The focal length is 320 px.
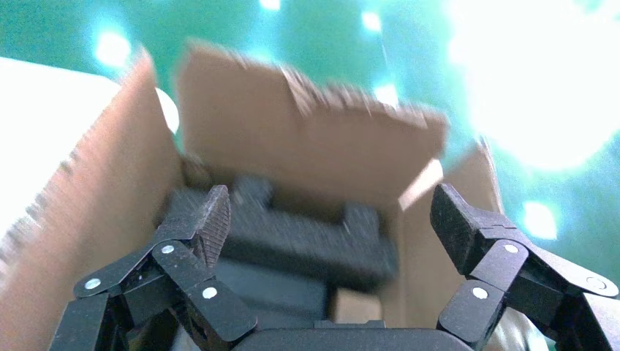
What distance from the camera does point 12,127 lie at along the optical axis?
0.396m

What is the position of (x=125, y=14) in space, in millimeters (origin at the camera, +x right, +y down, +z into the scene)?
(-309, -271, 522)

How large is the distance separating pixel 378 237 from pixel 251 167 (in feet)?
0.555

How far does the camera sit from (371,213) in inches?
15.31

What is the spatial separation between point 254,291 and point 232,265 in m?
0.042

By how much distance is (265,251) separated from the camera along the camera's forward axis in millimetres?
362

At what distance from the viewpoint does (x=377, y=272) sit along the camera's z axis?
0.356 m

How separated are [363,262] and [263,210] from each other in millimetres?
127

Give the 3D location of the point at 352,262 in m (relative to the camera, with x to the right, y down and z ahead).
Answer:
(0.044, 0.093, 0.355)

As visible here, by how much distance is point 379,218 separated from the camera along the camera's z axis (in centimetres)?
38.9

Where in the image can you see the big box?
(307, 139)

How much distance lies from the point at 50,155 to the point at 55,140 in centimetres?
2.3

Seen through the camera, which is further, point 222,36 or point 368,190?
point 222,36

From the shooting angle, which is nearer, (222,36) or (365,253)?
(365,253)

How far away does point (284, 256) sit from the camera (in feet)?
1.192

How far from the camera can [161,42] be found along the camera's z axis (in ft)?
1.680

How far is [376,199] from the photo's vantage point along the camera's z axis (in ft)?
1.269
